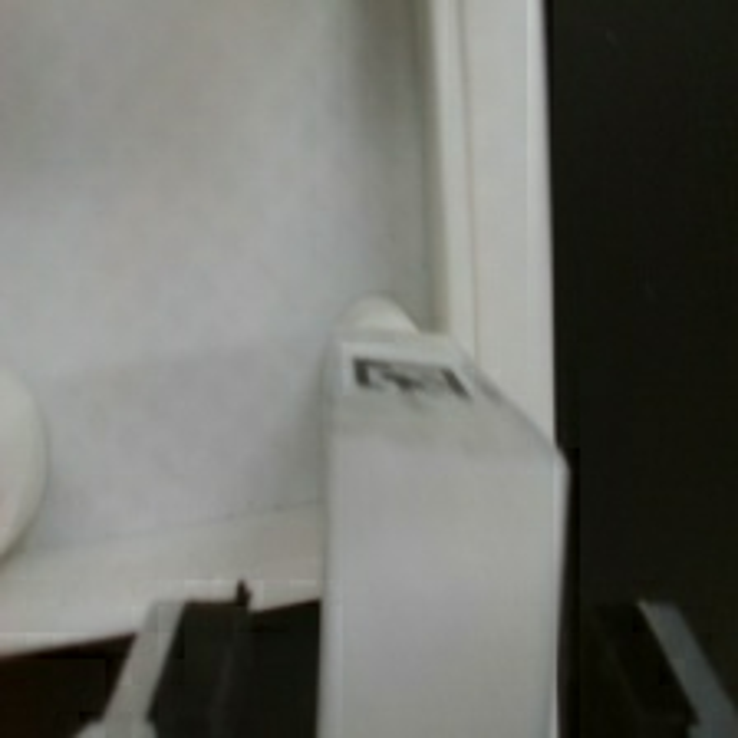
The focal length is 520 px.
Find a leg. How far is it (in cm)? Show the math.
Position in the image: (446, 528)
Endpoints: (324, 518), (565, 522)
Span in the image = √((565 - 324)² + (522 - 518)²) = 241 px
Actual span ≈ 3.5 cm
Depth = focal length · actual span / span in the image = 520 · 3.5 / 241 = 7.6 cm
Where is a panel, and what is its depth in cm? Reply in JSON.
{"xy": [199, 265], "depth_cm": 15.3}
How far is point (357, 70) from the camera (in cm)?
15.2
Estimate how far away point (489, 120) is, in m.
0.132
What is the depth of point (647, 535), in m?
0.183
